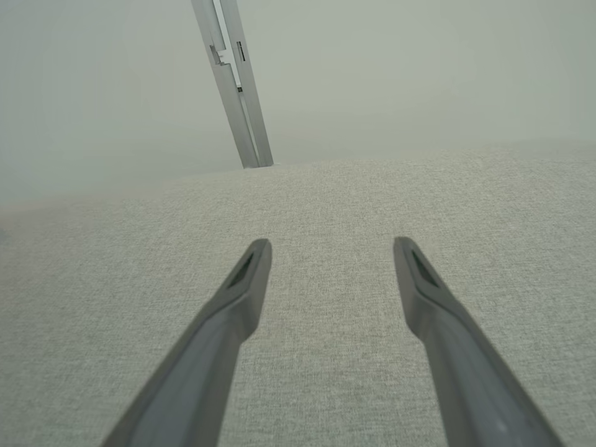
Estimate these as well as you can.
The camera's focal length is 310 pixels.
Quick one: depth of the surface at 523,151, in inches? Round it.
13 inches

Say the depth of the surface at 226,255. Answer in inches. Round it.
10 inches

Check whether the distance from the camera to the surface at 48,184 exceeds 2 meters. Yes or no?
no

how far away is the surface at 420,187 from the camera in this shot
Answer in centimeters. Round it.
30 centimeters

